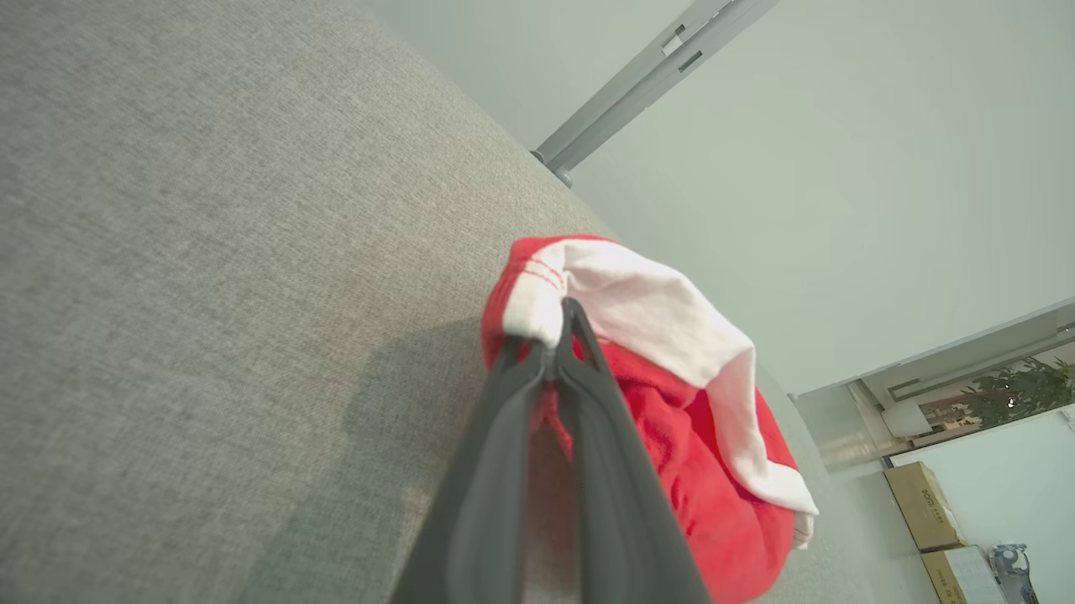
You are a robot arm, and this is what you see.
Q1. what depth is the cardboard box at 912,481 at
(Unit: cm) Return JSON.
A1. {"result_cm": 255.9}

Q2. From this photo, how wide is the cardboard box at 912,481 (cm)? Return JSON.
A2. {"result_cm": 26.6}

